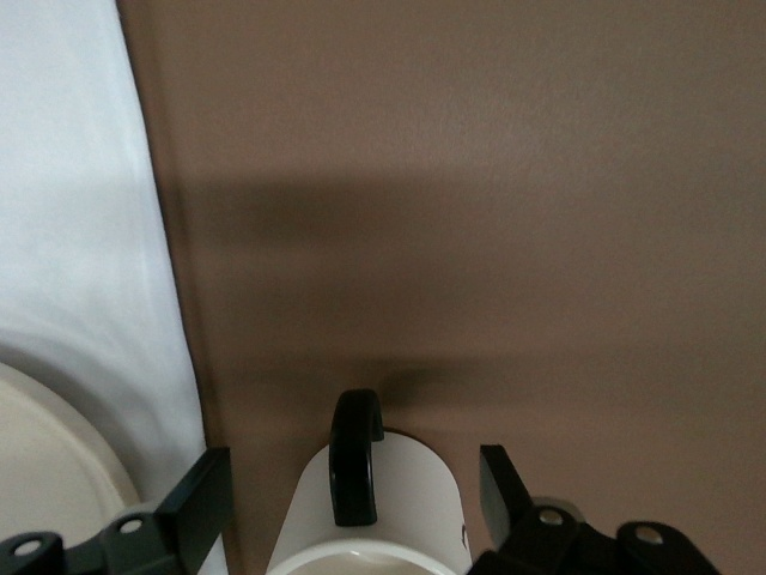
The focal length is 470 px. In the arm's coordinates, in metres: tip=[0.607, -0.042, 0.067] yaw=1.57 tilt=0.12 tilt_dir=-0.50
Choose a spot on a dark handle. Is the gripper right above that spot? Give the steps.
Dark handle: pixel (354, 455)
Where the gripper would land: (358, 441)
Offset right in the picture ≈ -0.001 m
Offset up in the picture ≈ -0.003 m
Picture right, in the arm's axes = (cos(yaw), sin(yaw)) = (cos(1.57), sin(1.57)) = (0.001, 1.000)
Picture up, in the arm's axes = (-sin(yaw), cos(yaw)) = (-1.000, 0.001)
Move = offset right * picture right + offset up * picture up = -0.001 * (0.001, 1.000) + (-0.003) * (-1.000, 0.001) = (0.003, -0.001) m
Target = tip + move = (0.607, -0.042) + (0.003, -0.001) = (0.610, -0.043) m
Length of the move = sqrt(0.003^2 + (-0.001)^2) = 0.003 m
Lined up (within 0.02 m)? 0.003 < 0.02, so yes
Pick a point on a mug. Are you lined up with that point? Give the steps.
Mug: pixel (401, 502)
Where the gripper would land: (358, 441)
Offset right in the picture ≈ 0.015 m
Offset up in the picture ≈ -0.035 m
Picture right, in the arm's axes = (cos(yaw), sin(yaw)) = (cos(1.57), sin(1.57)) = (0.001, 1.000)
Picture up, in the arm's axes = (-sin(yaw), cos(yaw)) = (-1.000, 0.001)
Move = offset right * picture right + offset up * picture up = 0.015 * (0.001, 1.000) + (-0.035) * (-1.000, 0.001) = (0.035, 0.015) m
Target = tip + move = (0.607, -0.042) + (0.035, 0.015) = (0.642, -0.027) m
Length of the move = sqrt(0.035^2 + 0.015^2) = 0.038 m
Lined up (within 0.02 m)? 0.038 >= 0.02, so no
